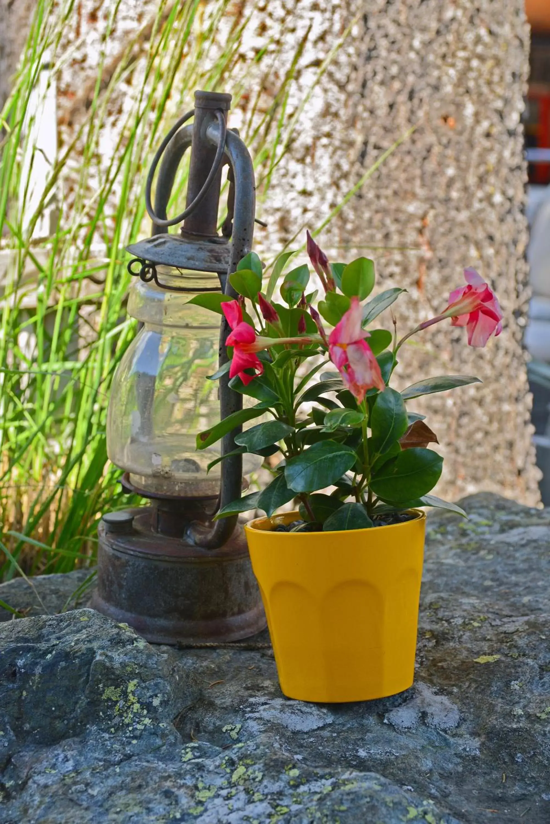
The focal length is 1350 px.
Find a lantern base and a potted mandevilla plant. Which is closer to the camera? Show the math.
Lantern base: pixel (175, 582), depth ≈ 89.6 cm
Potted mandevilla plant: pixel (338, 468), depth ≈ 75.9 cm
Compare the depths: 75.9 < 89.6
Closer to the camera: potted mandevilla plant
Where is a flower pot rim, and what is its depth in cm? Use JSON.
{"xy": [325, 531], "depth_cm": 77.5}
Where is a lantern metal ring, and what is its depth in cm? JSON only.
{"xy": [206, 181], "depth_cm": 86.6}
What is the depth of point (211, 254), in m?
0.86
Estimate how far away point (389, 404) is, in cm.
77.4
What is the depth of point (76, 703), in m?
0.76
